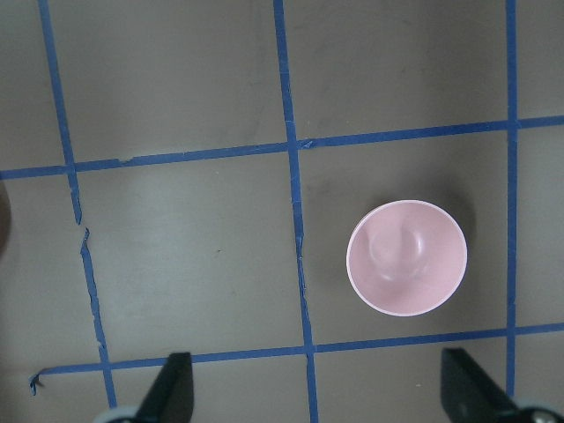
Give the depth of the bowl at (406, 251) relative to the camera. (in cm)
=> Roughly 45.8 centimetres.
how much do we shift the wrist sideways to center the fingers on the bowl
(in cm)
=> Right by 12.3 centimetres.
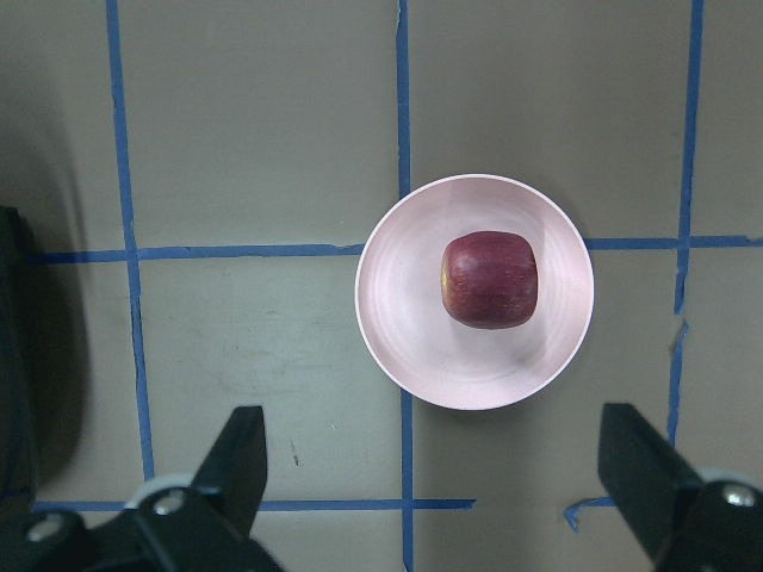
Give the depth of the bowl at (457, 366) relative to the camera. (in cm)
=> Roughly 49.2 centimetres.
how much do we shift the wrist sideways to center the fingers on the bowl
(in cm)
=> Right by 3.9 centimetres.
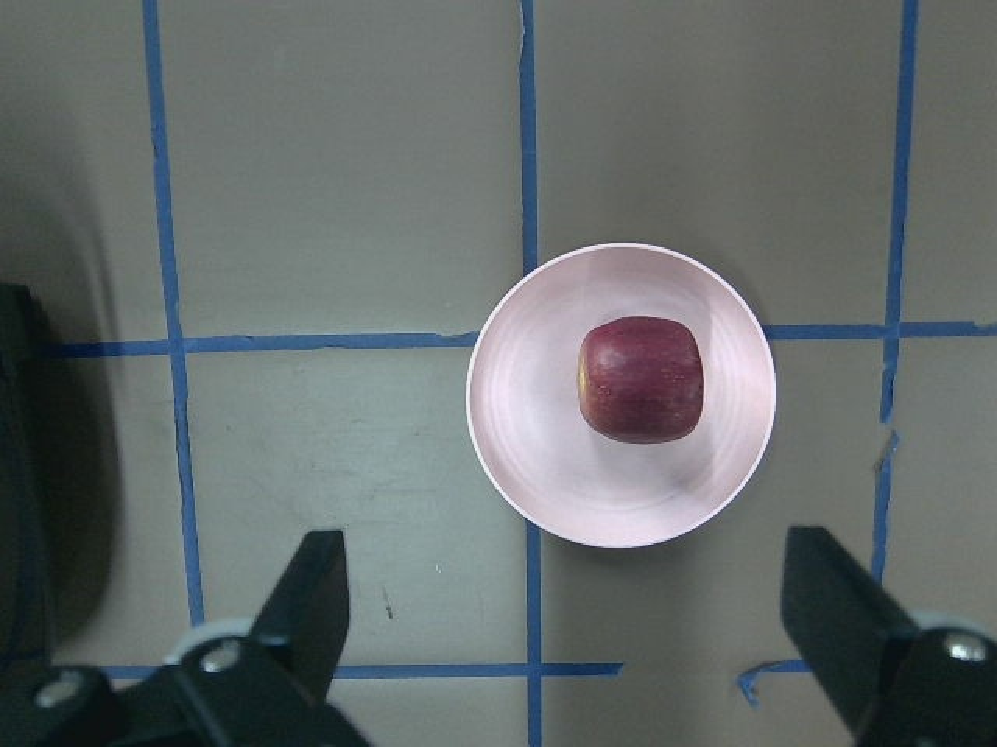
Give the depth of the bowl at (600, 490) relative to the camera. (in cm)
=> Roughly 49.5 centimetres.
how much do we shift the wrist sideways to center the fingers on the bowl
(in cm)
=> Right by 4.2 centimetres.
